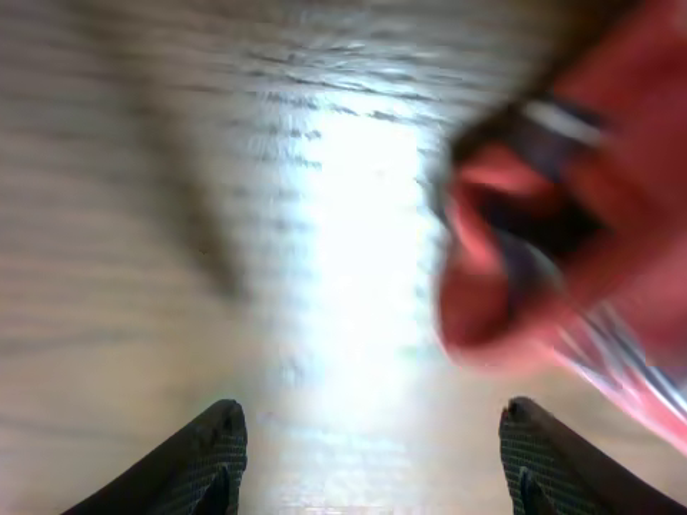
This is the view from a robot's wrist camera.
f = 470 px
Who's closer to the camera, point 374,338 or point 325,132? point 325,132
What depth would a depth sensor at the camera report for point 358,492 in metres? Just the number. 0.203
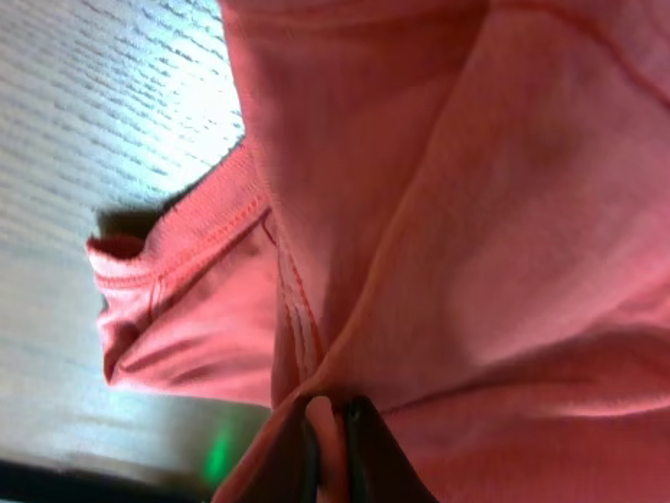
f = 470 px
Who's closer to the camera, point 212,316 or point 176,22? point 176,22
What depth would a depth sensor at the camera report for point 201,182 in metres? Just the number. 0.147
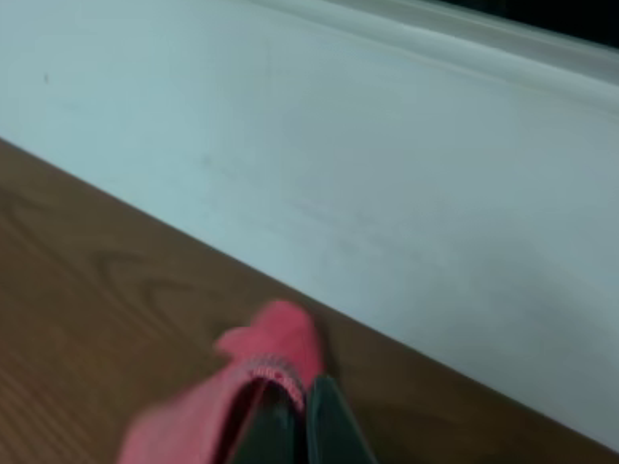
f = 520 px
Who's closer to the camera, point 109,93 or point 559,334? point 559,334
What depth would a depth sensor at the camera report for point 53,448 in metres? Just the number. 0.511
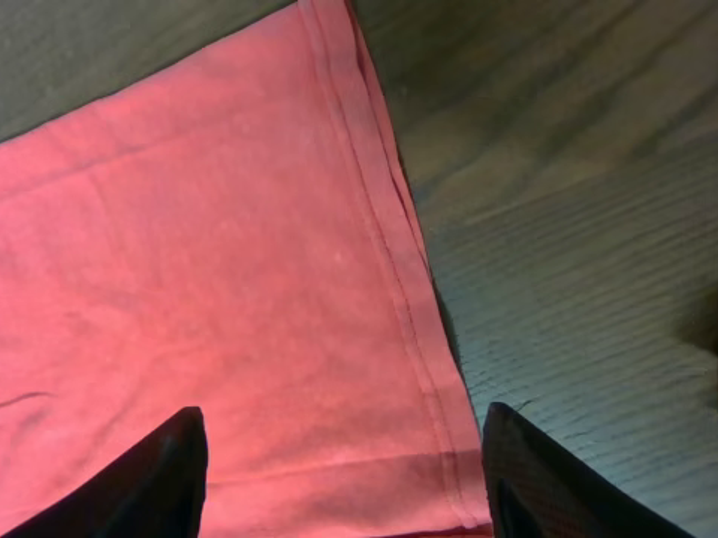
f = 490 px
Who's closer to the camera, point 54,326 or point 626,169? point 626,169
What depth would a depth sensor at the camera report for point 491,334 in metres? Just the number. 0.205
